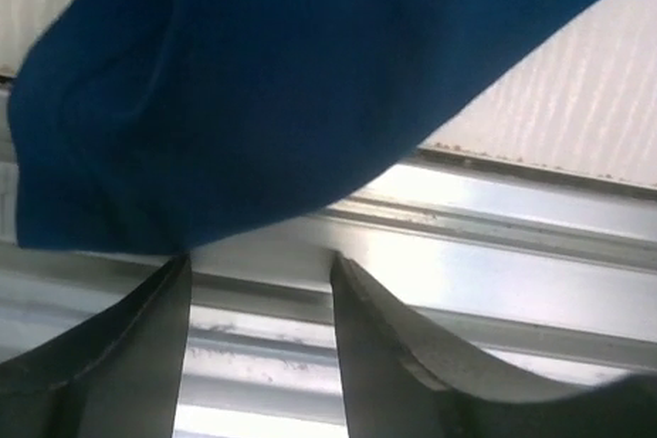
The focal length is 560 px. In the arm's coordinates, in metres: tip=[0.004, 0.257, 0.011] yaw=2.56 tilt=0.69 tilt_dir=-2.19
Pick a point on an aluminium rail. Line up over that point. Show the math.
Aluminium rail: at (517, 271)
Going straight down, the gripper lands at: (257, 272)
Error right in the picture: about 0.071 m
Error up in the picture: about -0.001 m
Picture right, in the arm's axes = (cos(yaw), sin(yaw)) = (cos(2.56), sin(2.56)) = (-0.836, 0.549)
Picture up, in the arm's axes = (-sin(yaw), cos(yaw)) = (-0.549, -0.836)
Move = error right * picture right + error up * picture up = 0.071 * (-0.836, 0.549) + (-0.001) * (-0.549, -0.836) = (-0.059, 0.040) m
Goal = tip + move = (0.004, 0.257) + (-0.059, 0.040) = (-0.055, 0.297) m
Distance to move = sqrt((-0.059)^2 + 0.040^2) = 0.071 m
Lined up before the move (within 0.02 m)? 0.071 >= 0.02, so no
